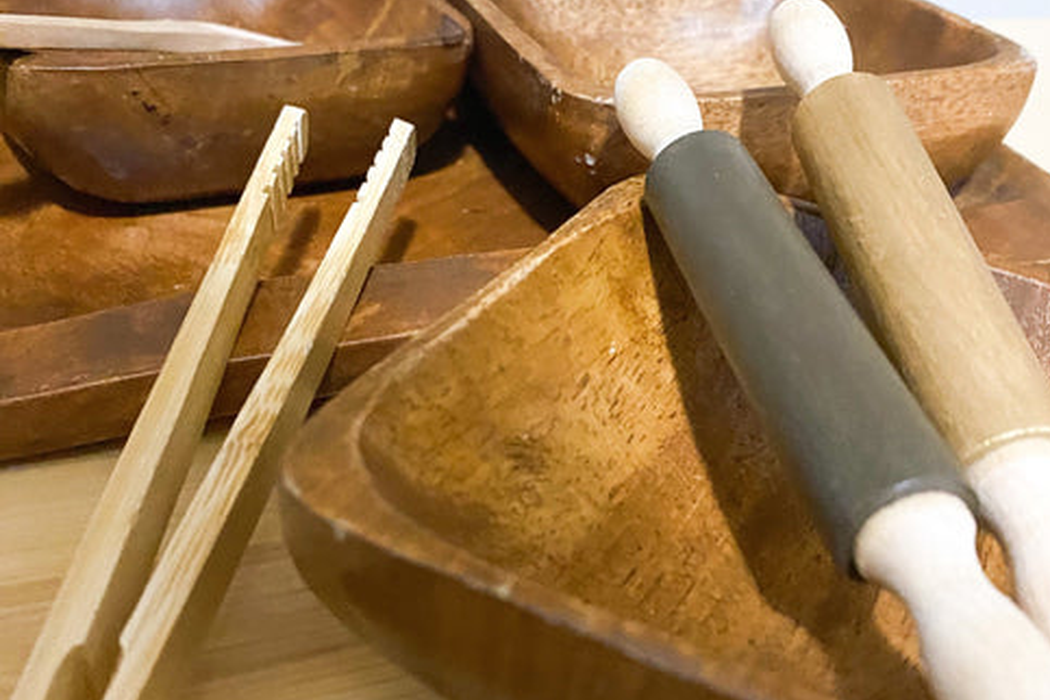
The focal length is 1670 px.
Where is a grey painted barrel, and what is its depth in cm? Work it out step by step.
Pixel: (796, 340)
Edge pixels: (675, 144), (888, 501)
Apparent span = √((888 − 675)² + (501 − 144)²) = 416 px
Actual span ≈ 7.2 cm
Distance = focal length × actual span / apparent span = 1670 × 7.2 / 416 = 28.9 cm
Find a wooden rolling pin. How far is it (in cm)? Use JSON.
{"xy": [851, 431], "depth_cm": 27.2}
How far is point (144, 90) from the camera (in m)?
0.37
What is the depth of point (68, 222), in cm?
39.6
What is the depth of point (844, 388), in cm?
27.8
